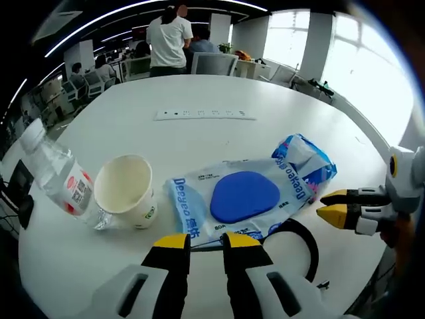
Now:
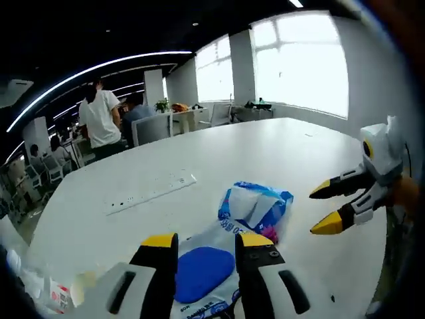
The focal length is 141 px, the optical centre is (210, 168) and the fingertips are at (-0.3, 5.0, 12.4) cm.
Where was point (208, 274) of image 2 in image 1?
[253, 201]
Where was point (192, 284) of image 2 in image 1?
[233, 207]
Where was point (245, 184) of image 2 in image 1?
[304, 138]
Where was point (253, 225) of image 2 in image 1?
[301, 175]
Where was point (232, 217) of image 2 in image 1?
[287, 160]
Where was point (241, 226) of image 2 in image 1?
[293, 170]
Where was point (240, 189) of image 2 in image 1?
[300, 140]
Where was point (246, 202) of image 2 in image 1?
[302, 153]
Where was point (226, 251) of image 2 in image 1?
[274, 184]
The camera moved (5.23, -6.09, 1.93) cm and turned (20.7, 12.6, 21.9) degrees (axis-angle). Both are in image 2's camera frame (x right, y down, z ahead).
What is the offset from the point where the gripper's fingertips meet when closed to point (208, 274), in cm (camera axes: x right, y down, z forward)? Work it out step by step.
In image 1: (253, 201)
Lens distortion: too large to triangulate
Depth ≈ 16.4 cm
Right of the camera ≈ -0.3 cm
Down from the camera ≈ 15.6 cm
From the fingertips = (right, down, depth) - fingertips = (-0.3, 15.6, 16.4) - (-0.3, 5.0, 12.4) = (0.0, 10.6, 4.0) cm
Between the fingers? no
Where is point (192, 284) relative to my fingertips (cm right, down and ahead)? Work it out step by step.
In image 1: (233, 207)
Lens distortion: too large to triangulate
Depth ≈ 15.0 cm
Right of the camera ≈ -2.6 cm
Down from the camera ≈ 16.7 cm
From the fingertips = (right, down, depth) - fingertips = (-2.6, 16.7, 15.0) - (-0.3, 5.0, 12.4) = (-2.3, 11.7, 2.6) cm
Between the fingers? no
